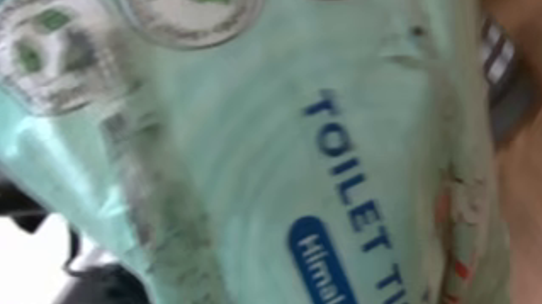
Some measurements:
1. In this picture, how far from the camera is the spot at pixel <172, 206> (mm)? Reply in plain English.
The camera sees the spot at pixel <172, 206> at a depth of 64 mm.
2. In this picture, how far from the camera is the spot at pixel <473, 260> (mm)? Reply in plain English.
The camera sees the spot at pixel <473, 260> at a depth of 88 mm.
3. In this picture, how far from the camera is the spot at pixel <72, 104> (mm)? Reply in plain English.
The camera sees the spot at pixel <72, 104> at a depth of 66 mm.
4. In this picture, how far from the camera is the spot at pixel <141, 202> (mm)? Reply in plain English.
The camera sees the spot at pixel <141, 202> at a depth of 63 mm.
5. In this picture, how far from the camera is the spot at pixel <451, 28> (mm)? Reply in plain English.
The camera sees the spot at pixel <451, 28> at a depth of 74 mm.
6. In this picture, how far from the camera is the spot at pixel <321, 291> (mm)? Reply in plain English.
The camera sees the spot at pixel <321, 291> at a depth of 64 mm.
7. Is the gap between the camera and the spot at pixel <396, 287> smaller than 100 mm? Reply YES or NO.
YES
